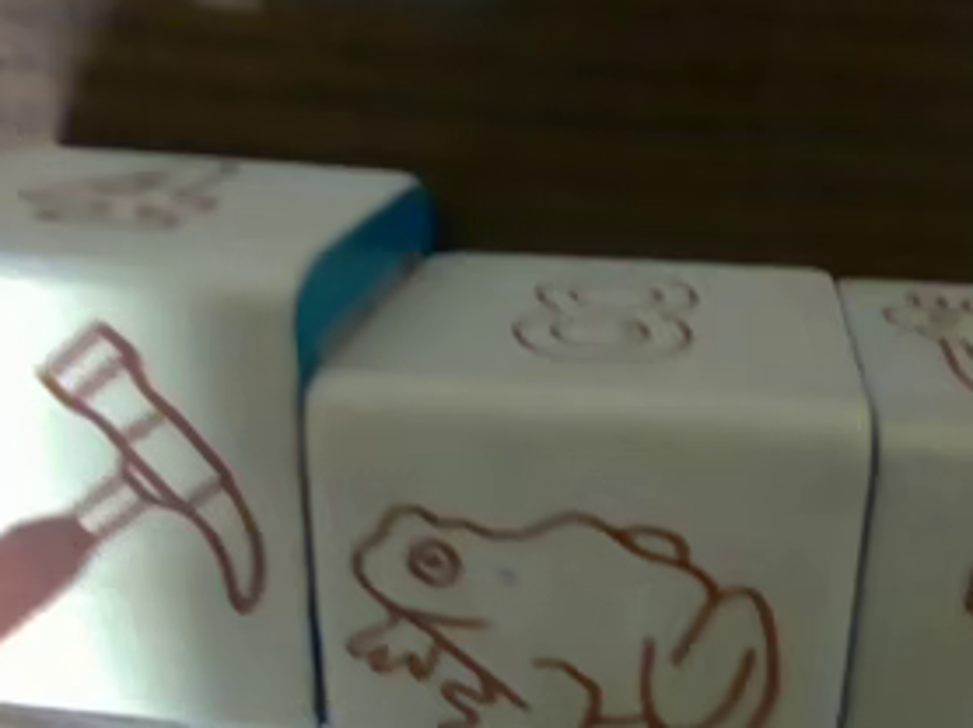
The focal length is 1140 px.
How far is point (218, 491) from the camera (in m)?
0.06
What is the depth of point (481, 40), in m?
0.08
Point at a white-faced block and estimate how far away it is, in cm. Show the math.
Location: (589, 446)
Opposite edges: (316, 528), (854, 561)
Size in pixels = √((854 − 316)² + (561 − 528)²) = 539 px
Real size ≈ 2.9 cm
Distance = focal length × real size / size in pixels = 1140 × 2.9 / 539 = 6.1 cm
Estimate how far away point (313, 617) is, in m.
0.07
